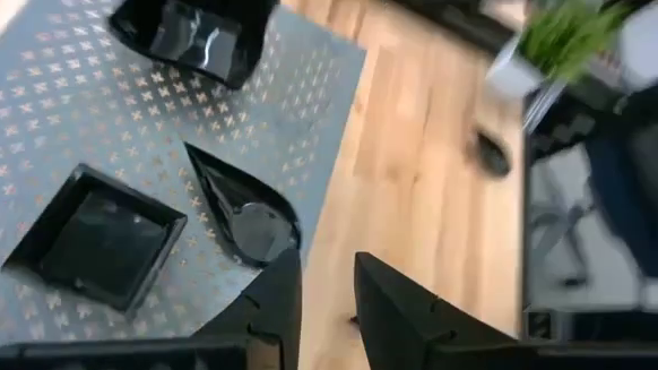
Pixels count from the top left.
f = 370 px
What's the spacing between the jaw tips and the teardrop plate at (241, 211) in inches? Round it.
5 inches
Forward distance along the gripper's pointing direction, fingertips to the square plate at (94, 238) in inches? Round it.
3 inches
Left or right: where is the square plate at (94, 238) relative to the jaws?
left
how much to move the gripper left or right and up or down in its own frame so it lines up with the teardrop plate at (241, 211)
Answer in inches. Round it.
left by 2 inches and down by 1 inch
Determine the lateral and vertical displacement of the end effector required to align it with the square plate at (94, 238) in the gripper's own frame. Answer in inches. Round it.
left by 5 inches and down by 1 inch
